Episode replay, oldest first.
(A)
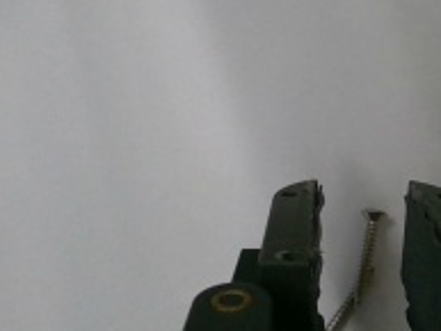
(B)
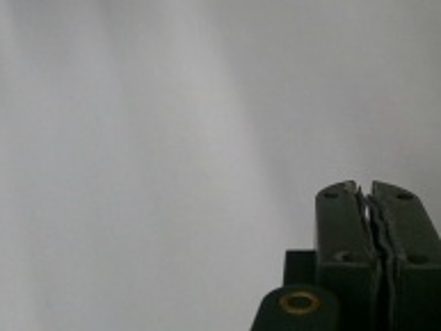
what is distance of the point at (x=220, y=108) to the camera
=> 19.2 cm
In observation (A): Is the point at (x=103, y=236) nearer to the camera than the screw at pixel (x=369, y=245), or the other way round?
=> the screw at pixel (x=369, y=245)
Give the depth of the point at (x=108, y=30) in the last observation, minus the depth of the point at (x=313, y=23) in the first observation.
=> 6.5 cm
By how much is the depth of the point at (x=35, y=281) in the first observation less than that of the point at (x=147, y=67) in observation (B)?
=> 5.3 cm
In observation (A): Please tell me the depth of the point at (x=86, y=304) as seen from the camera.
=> 15.0 cm
